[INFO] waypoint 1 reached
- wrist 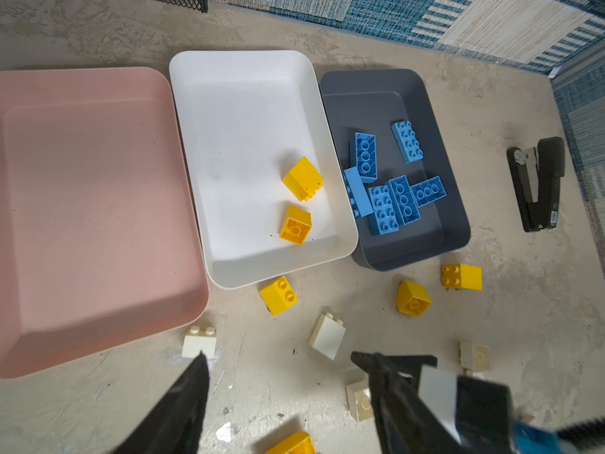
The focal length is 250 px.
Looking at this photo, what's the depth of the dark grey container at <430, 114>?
I'd estimate 40.6 centimetres.
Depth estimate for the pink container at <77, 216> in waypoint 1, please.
About 26.2 centimetres.
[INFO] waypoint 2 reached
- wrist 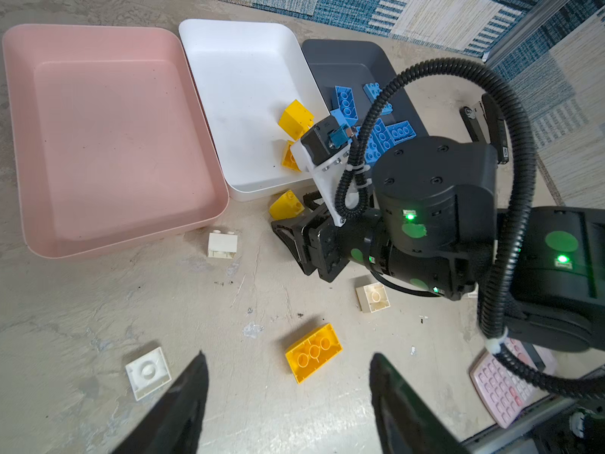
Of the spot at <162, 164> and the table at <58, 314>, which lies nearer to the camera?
Closer: the table at <58, 314>
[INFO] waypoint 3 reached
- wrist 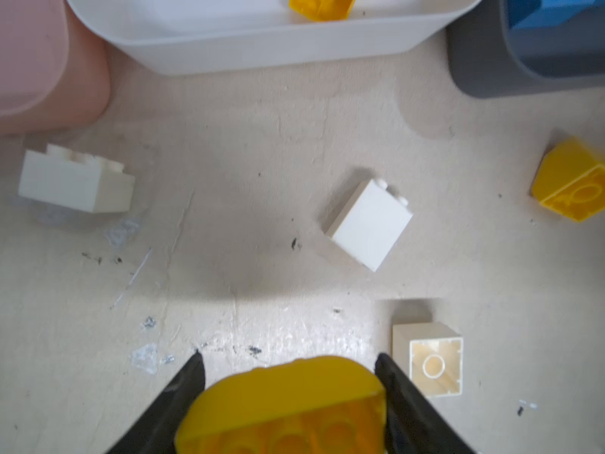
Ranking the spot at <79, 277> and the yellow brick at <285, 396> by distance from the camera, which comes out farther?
The spot at <79, 277> lies farther out.
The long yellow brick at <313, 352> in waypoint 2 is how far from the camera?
Estimated at 29.6 centimetres.
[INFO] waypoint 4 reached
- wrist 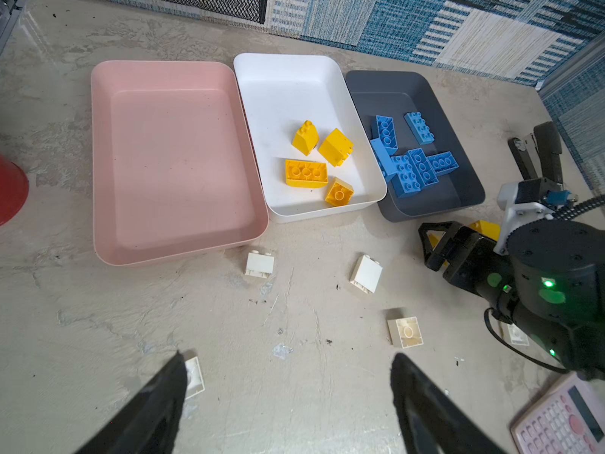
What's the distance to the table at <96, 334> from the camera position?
25.6 centimetres, roughly.
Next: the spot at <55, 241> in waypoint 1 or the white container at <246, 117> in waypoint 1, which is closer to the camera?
The spot at <55, 241> in waypoint 1 is nearer.
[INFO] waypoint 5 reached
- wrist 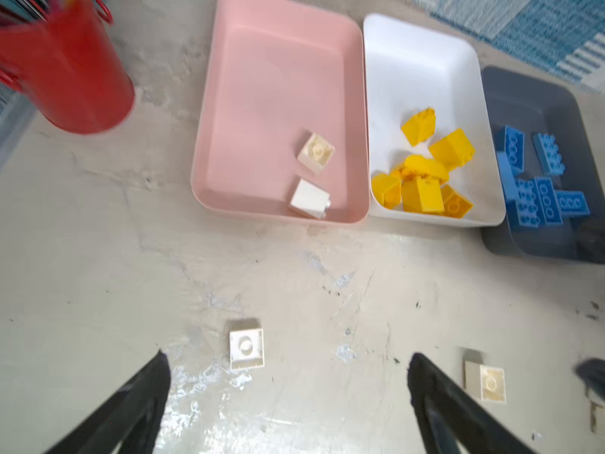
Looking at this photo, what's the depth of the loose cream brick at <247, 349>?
24.0 centimetres or so.
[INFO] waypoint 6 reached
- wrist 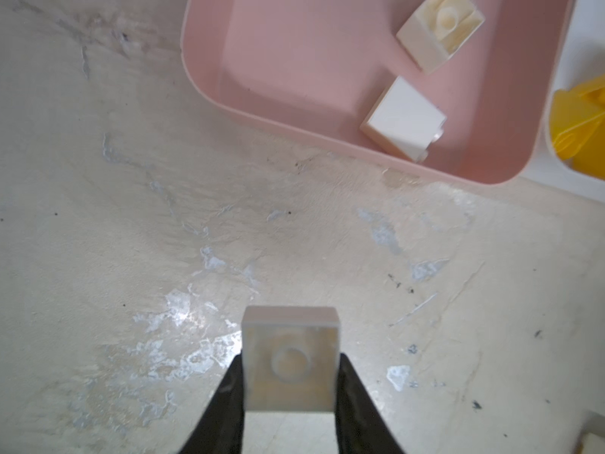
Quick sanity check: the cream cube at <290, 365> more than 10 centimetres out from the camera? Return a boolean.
False
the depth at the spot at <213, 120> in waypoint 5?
28.9 centimetres or so.
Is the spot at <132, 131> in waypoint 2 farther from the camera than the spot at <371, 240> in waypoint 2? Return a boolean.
True
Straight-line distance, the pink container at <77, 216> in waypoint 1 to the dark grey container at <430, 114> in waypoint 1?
Roughly 49.4 centimetres.
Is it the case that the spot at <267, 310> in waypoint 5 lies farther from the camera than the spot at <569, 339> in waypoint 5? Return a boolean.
False
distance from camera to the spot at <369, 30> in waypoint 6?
Depth: 16.3 centimetres.
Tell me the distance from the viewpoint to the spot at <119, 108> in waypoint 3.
Estimated at 13.3 centimetres.
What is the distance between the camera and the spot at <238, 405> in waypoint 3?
It's 7.3 centimetres away.
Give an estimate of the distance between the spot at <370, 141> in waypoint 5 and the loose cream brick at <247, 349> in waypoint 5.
It's about 28.0 centimetres.
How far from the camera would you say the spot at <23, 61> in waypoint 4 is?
About 32.8 centimetres.
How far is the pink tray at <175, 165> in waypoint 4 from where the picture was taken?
I'd estimate 33.8 centimetres.
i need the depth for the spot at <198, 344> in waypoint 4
28.1 centimetres.
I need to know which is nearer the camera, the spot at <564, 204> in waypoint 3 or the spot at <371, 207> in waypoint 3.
It looks like the spot at <371, 207> in waypoint 3 is nearer.
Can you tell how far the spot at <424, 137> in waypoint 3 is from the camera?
It's roughly 16.1 centimetres from the lens.
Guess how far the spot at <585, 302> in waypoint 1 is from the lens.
50.5 centimetres, roughly.
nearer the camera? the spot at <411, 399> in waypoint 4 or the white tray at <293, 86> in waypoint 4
the spot at <411, 399> in waypoint 4
